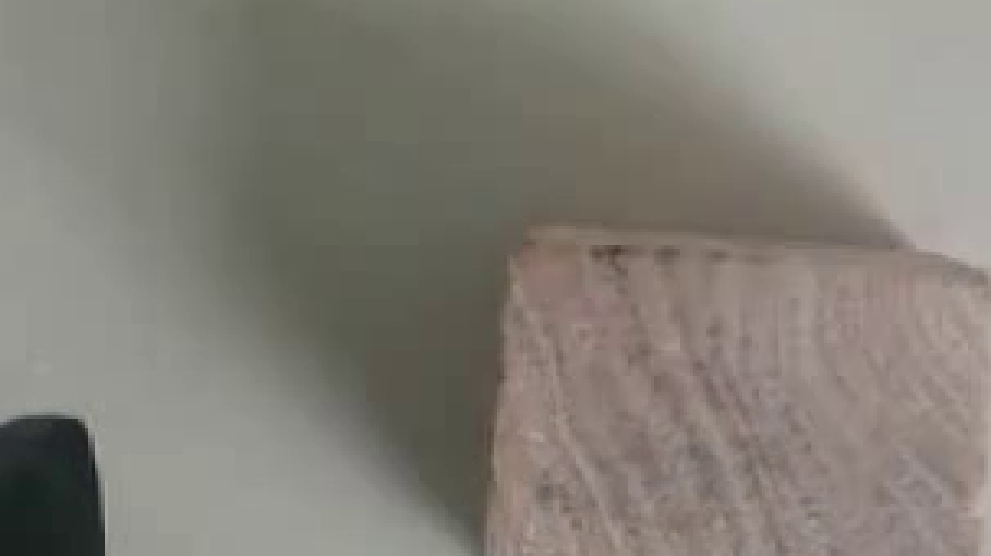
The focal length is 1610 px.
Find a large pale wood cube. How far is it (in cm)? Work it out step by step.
Location: (740, 426)
Opposite edges: (494, 481), (977, 515)
Apparent span = √((977 − 494)² + (515 − 481)²) = 484 px
Physical span ≈ 4.8 cm
Distance from the camera = focal length × physical span ÷ apparent span = 1610 × 4.8 ÷ 484 = 16.0 cm
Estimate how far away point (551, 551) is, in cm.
16.3
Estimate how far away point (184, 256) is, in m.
0.23
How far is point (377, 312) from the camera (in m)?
0.22
